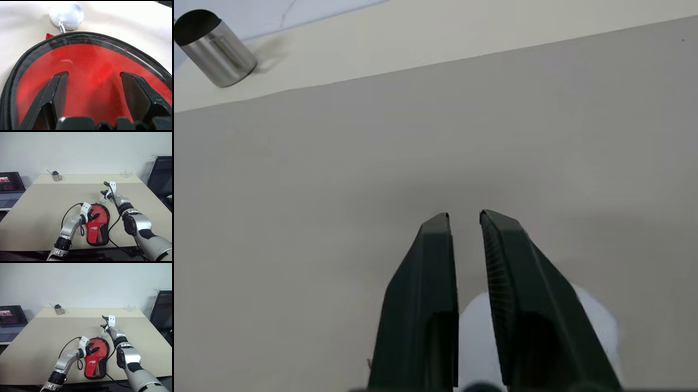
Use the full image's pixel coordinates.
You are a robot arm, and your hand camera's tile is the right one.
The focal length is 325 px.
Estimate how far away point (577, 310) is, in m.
0.062
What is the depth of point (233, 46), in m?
0.406
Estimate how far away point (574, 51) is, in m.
0.258
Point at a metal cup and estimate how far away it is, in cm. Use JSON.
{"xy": [215, 49], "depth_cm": 39.4}
